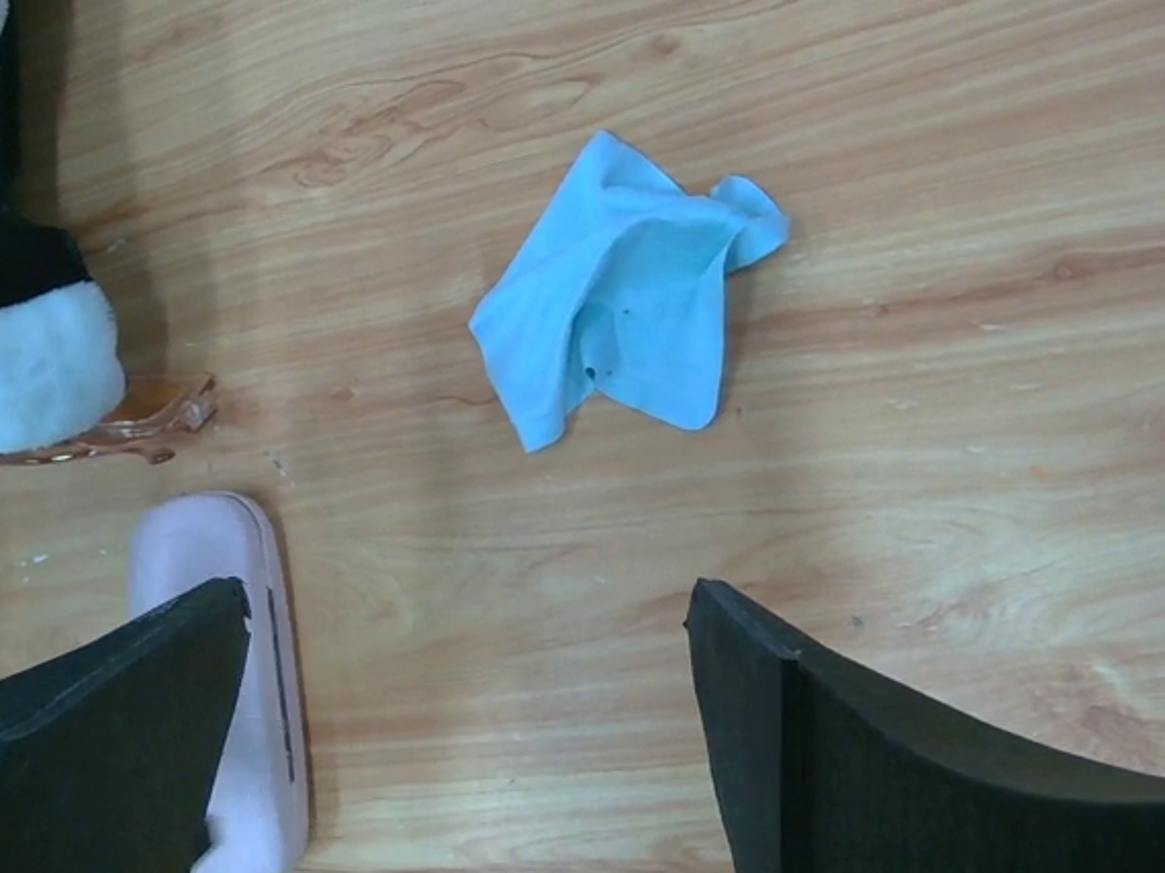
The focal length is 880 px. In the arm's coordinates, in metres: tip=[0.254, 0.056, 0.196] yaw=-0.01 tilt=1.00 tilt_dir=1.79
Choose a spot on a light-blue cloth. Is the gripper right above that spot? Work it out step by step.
Light-blue cloth: pixel (599, 315)
Going straight down, the gripper lands at: (648, 586)
Offset right in the picture ≈ -0.013 m
Offset up in the picture ≈ 0.097 m
Picture right, in the arm's axes = (cos(yaw), sin(yaw)) = (cos(-0.01), sin(-0.01)) = (1.000, -0.010)
Picture up, in the arm's axes = (-sin(yaw), cos(yaw)) = (0.010, 1.000)
Move = offset right * picture right + offset up * picture up = -0.013 * (1.000, -0.010) + 0.097 * (0.010, 1.000) = (-0.012, 0.097) m
Goal = tip + move = (0.254, 0.056) + (-0.012, 0.097) = (0.242, 0.153) m
Distance to move = sqrt((-0.012)^2 + 0.097^2) = 0.098 m
Lined up (within 0.02 m)? 0.098 >= 0.02, so no
